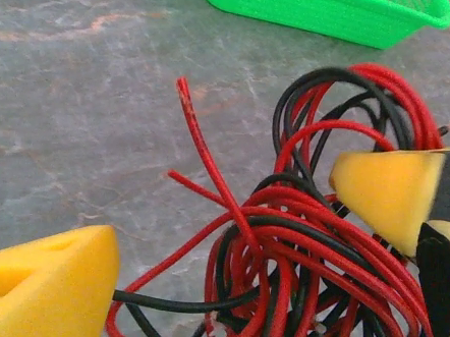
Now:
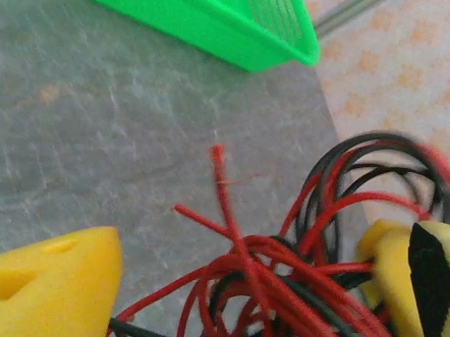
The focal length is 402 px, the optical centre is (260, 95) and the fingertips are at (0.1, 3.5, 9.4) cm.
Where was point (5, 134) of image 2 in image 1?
[172, 128]
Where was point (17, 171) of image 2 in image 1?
[185, 156]
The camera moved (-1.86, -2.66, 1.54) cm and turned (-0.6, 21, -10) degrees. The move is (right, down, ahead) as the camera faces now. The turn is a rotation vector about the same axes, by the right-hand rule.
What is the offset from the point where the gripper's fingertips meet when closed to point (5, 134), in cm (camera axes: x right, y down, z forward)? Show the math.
Same point in image 1: (172, 128)
Lens distortion: small
Corrected for the turn = (172, 128) rotated by (0.6, -21, 10) degrees = (-9, 96)
Shift in y = 96 - 134 = -38 px
Pixels from centre = 96 - 95 = 1 px
Depth = (focal length * move down - pixels from centre * move ahead) / shift = (402 * (-2.66) - 1 * 1.54) / (-38) = (-1069.32 - 1.54) / (-38) = -1070.86 / (-38) = 28.2 cm
Right of the camera: about -18.1 cm
Down from the camera: about 2.8 cm
From the fingertips = (right, down, depth) - fingertips = (-18.1, 2.8, 28.2) - (0.1, 3.5, 9.4) = (-18.2, -0.7, 18.8) cm
Is that point where the fingertips would close? no
